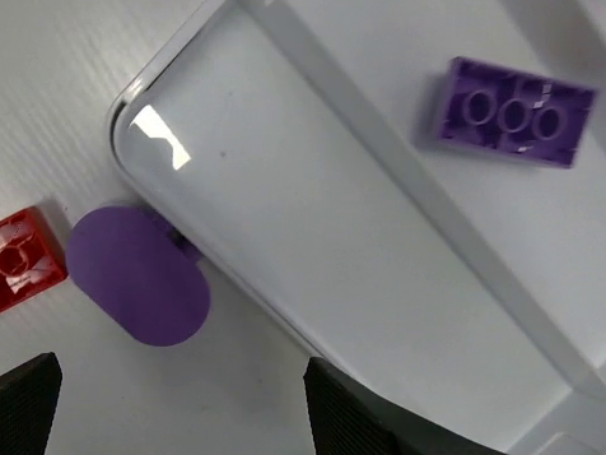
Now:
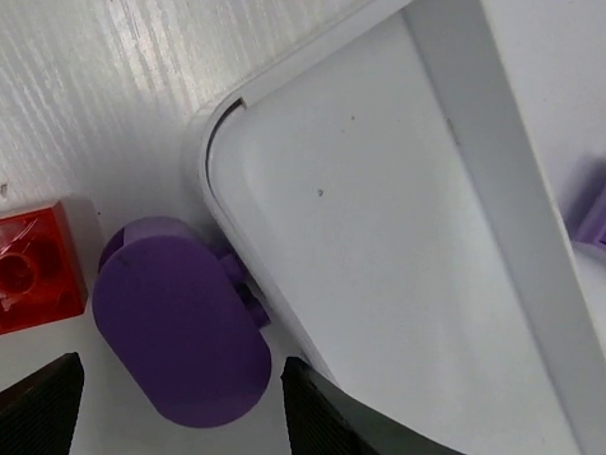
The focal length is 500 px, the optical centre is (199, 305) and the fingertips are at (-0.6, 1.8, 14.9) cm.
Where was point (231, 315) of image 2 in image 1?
[167, 256]
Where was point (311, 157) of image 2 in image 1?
[207, 130]
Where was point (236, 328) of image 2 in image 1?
[173, 264]
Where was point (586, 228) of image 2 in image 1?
[436, 129]
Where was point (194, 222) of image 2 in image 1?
[131, 198]
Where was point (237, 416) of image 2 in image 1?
[194, 331]
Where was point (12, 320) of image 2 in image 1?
[18, 294]
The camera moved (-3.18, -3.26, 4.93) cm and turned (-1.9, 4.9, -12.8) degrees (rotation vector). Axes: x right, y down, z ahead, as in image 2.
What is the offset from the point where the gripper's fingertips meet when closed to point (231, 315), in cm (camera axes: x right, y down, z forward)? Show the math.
Same point in image 1: (167, 256)
Lens distortion: small
Corrected for the turn = (167, 256) rotated by (1.9, -4.9, 12.8) degrees = (138, 228)
Shift in x = 138 - 231 = -93 px
Pixels from centre = 138 - 199 = -61 px
Depth = (focal length · move right - pixels from centre · move ahead) / shift = (500 · (-3.18) - (-61) · 4.93) / (-93) = (-1590 - (-300.73)) / (-93) = -1289.27 / (-93) = 13.9 cm
Right of the camera = (x - centre x) · depth / focal length = (231 - 199) · 13.9 / 500 = 0.9 cm
Down from the camera = (y - centre y) · depth / focal length = (315 - 305) · 13.9 / 500 = 0.3 cm
Offset = (right, down, depth) - fingertips = (0.9, 0.3, 13.9) - (-0.6, 1.8, 14.9) = (1.5, -1.5, -1.0) cm
Between the fingers? maybe
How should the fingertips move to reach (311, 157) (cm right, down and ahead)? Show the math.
Same point in image 1: (207, 130)
Lens distortion: small
Corrected for the turn = (207, 130) rotated by (1.9, -4.9, 12.8) degrees = (205, 113)
Shift in x = 205 - 311 = -106 px
Pixels from centre = 205 - 199 = 6 px
Depth = (focal length · move right - pixels from centre · move ahead) / shift = (500 · (-3.18) - 6 · 4.93) / (-106) = (-1590 - 29.58) / (-106) = -1619.58 / (-106) = 15.3 cm
Right of the camera = (x - centre x) · depth / focal length = (311 - 199) · 15.3 / 500 = 3.4 cm
Down from the camera = (y - centre y) · depth / focal length = (157 - 305) · 15.3 / 500 = -4.5 cm
Offset = (right, down, depth) - fingertips = (3.4, -4.5, 15.3) - (-0.6, 1.8, 14.9) = (4.0, -6.3, 0.4) cm
Between the fingers? no
